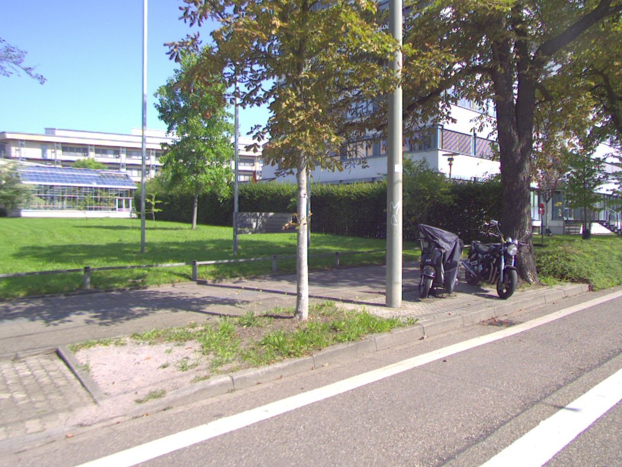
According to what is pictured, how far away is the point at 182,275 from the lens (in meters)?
9.73

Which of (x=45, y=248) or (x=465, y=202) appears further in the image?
(x=465, y=202)

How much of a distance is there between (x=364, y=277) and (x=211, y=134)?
57.8 feet

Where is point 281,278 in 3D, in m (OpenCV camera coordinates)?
(-0.66, 0.97, 10.32)

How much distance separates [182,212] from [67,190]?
80.2ft

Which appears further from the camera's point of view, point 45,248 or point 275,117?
point 45,248

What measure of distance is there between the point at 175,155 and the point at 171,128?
269cm

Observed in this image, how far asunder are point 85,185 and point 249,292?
178 ft

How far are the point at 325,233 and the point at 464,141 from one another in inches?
487

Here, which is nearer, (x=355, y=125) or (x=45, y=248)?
(x=355, y=125)

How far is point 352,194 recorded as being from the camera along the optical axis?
1023 inches

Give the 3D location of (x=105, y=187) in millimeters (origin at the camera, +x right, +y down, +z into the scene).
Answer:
(-25975, -5544, 57818)

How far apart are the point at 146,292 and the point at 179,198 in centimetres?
3626

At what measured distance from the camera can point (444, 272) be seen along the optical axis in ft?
28.1

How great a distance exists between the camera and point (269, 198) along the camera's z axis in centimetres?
3196

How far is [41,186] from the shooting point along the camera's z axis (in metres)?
52.7

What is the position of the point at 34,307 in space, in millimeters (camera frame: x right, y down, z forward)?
(-4158, 1067, 6924)

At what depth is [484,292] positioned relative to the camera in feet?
29.8

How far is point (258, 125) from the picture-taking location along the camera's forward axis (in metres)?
6.17

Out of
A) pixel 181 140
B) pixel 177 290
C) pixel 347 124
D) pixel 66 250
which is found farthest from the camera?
pixel 181 140

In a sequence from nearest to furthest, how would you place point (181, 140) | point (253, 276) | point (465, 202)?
point (253, 276) < point (465, 202) < point (181, 140)

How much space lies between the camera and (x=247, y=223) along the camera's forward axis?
47.8ft

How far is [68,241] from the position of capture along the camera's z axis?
1896 cm
